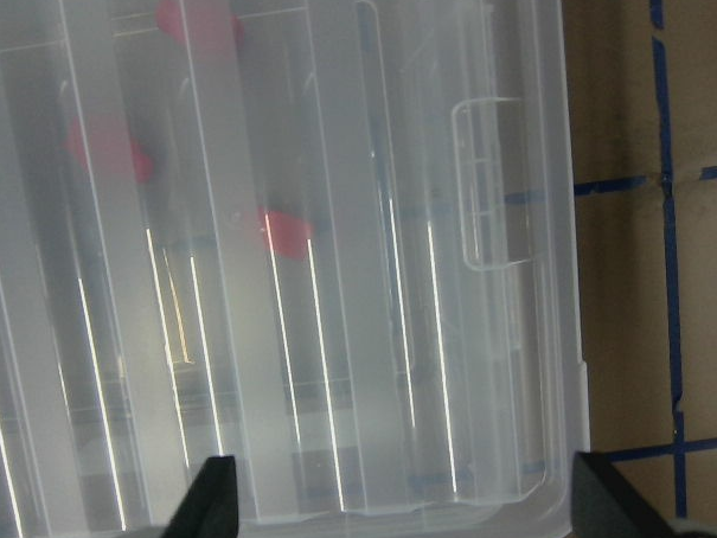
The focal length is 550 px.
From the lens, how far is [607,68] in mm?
437

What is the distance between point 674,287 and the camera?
0.461 metres

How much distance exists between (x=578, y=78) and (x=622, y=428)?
0.992 feet

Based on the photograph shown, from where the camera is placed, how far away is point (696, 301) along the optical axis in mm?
463

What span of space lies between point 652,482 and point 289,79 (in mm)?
460

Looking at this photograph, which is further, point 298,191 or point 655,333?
point 655,333

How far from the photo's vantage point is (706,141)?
44.3 cm

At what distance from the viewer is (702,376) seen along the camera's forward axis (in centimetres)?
47.2

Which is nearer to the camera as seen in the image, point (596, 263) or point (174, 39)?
point (174, 39)

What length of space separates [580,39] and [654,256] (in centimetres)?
18.9

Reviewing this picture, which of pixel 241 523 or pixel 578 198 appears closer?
pixel 241 523

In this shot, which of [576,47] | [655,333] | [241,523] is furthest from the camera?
[655,333]

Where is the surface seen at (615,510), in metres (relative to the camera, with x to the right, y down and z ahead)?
(0.056, 0.053, 0.119)

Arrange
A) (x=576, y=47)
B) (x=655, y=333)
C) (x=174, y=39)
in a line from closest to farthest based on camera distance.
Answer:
(x=174, y=39)
(x=576, y=47)
(x=655, y=333)

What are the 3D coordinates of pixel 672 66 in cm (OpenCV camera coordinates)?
(25.3, -16.3, 43.5)

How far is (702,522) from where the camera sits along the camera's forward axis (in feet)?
1.617

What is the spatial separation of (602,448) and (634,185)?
23.1 centimetres

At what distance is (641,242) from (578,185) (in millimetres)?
72

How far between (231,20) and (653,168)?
0.349 meters

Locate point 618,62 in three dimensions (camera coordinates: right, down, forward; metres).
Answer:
(0.209, -0.166, 0.436)

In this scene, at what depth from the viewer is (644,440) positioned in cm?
48.2

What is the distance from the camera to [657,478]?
487 mm

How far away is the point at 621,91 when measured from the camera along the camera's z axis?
0.439 metres
